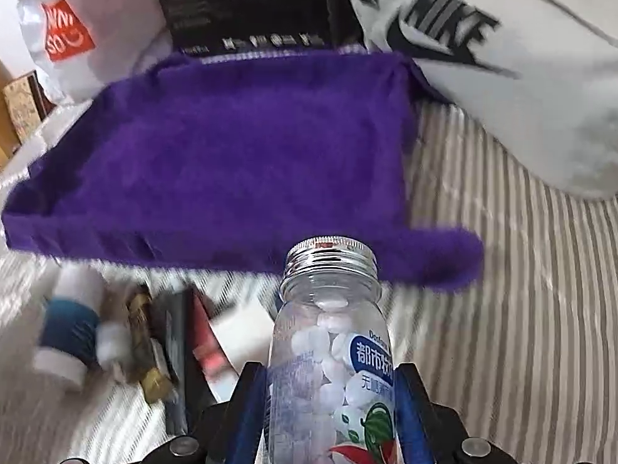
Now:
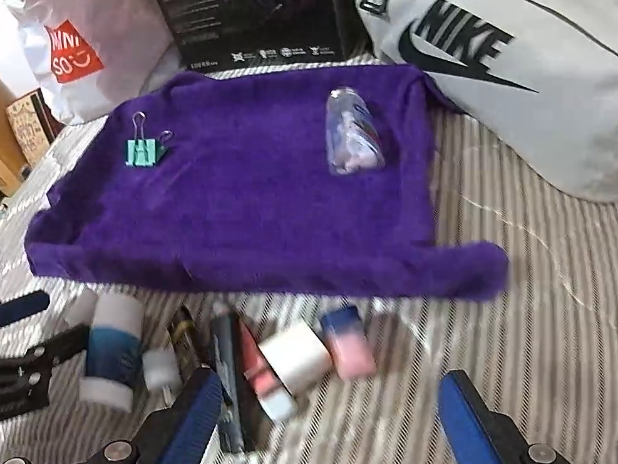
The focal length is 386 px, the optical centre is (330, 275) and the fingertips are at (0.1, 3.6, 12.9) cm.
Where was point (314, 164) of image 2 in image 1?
[291, 147]
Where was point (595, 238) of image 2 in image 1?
[581, 236]
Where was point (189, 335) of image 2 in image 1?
[144, 310]
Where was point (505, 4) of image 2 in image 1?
out of view
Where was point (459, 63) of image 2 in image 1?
[446, 50]
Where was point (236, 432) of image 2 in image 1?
[180, 413]
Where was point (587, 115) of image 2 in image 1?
[574, 103]
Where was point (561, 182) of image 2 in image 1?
[547, 175]
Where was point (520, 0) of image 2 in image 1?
out of view
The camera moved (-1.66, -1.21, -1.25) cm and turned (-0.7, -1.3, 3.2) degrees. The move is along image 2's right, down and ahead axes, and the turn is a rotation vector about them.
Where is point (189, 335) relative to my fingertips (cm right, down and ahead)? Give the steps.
Same point in image 1: (144, 310)
Lens distortion: too large to triangulate
Depth by eye ~ 21.4 cm
Right of the camera ~ -8.3 cm
Down from the camera ~ 3.5 cm
From the fingertips = (right, down, depth) - fingertips = (-8.3, 3.5, 21.4) - (0.1, 3.6, 12.9) = (-8.4, -0.1, 8.5) cm
Between the fingers? no
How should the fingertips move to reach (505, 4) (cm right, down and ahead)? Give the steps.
Same point in image 1: out of view, so can't triangulate
Depth by eye ~ 19.2 cm
Right of the camera ~ 11.7 cm
Down from the camera ~ -18.2 cm
From the fingertips = (right, down, depth) - fingertips = (11.7, -18.2, 19.2) - (0.1, 3.6, 12.9) = (11.6, -21.8, 6.3) cm
Between the fingers? no
